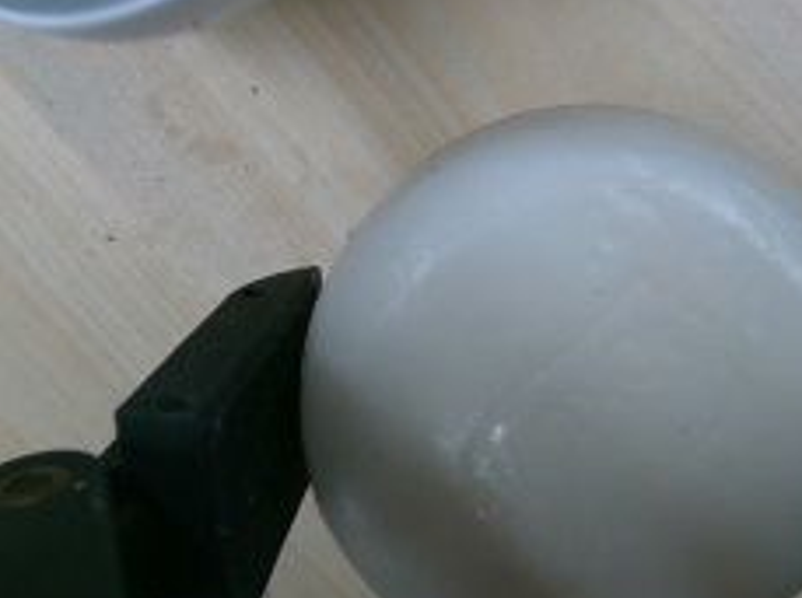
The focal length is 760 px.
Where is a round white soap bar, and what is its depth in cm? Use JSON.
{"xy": [600, 368], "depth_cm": 7.6}
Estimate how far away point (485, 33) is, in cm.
14.7
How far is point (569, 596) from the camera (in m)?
0.081
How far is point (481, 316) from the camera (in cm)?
7.5
